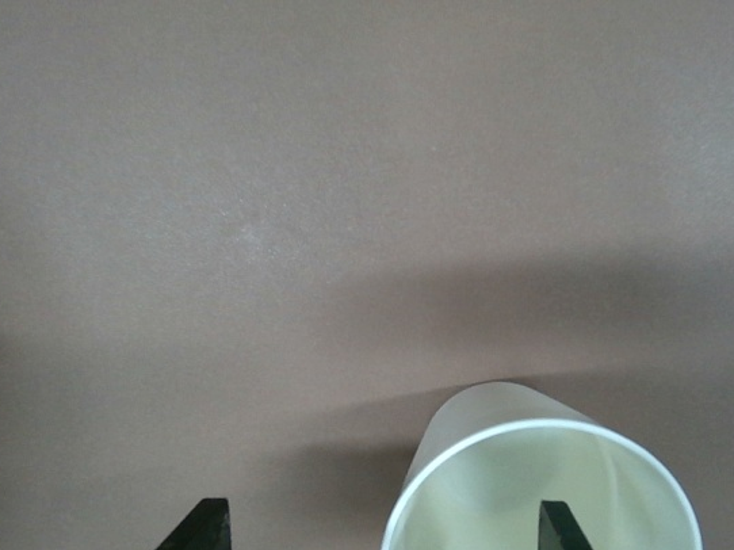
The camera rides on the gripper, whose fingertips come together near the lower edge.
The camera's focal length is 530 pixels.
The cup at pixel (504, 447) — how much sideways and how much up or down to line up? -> Translate 1.8 in to the right and 0.5 in up.
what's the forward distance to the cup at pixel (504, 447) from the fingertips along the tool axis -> Something like 1.8 in.
